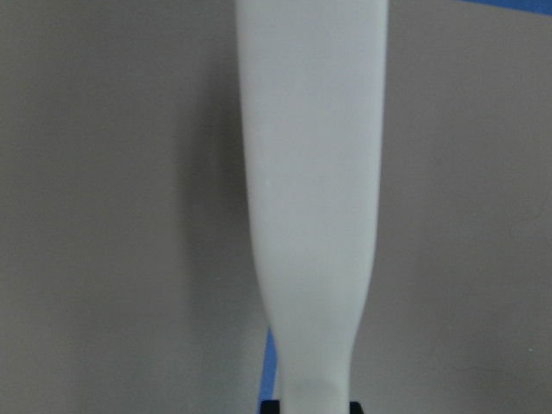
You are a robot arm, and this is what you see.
How far from the camera would you say the surface at [529, 340] is? Answer in cm.
Answer:
30.6
Depth to the surface at [463, 171], please. Answer in cm.
Answer:
26.6
Which object, the surface at [40, 352] or the surface at [177, 17], has more distance to the camera?
Answer:
surface at [40, 352]
What's the distance to the surface at [82, 338] from the camera position? Answer in cm.
Answer:
27.2
Distance of the surface at [372, 235] from the lens? Answer in cm.
Answer:
11.3
